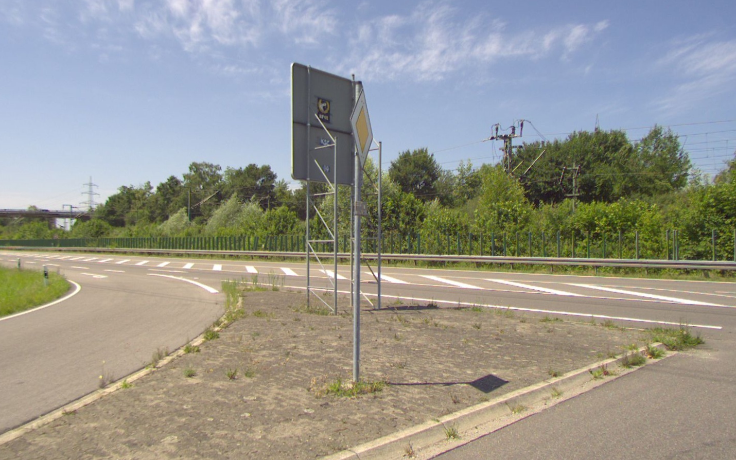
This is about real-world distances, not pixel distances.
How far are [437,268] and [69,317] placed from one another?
1951 centimetres

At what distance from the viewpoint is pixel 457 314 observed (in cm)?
1106

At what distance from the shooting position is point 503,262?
1143 inches

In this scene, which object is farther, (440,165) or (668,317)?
(440,165)

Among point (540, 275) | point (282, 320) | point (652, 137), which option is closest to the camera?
point (282, 320)

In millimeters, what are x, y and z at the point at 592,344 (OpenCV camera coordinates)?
(3331, 1657, 7895)

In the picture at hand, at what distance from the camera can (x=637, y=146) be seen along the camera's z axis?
210ft

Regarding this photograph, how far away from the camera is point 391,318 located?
397 inches

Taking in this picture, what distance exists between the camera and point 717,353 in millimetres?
8050

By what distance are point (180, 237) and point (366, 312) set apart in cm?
4629

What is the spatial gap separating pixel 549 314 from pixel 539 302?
2.10 metres

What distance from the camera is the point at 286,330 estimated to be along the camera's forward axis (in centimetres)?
843

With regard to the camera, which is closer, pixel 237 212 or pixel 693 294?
pixel 693 294

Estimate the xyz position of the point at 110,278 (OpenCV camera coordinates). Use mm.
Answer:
(-12681, 2282, 24153)

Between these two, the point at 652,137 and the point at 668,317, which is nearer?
the point at 668,317

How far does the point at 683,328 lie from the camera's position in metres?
9.23

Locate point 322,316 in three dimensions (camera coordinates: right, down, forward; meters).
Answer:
(-0.94, 1.69, 10.25)

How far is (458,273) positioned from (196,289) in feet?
40.2

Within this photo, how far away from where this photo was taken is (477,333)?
848 cm

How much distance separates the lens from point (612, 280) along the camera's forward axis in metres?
20.4

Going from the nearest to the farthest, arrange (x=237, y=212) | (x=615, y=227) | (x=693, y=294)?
(x=693, y=294) < (x=615, y=227) < (x=237, y=212)

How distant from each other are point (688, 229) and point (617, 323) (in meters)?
16.8

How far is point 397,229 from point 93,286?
64.5ft
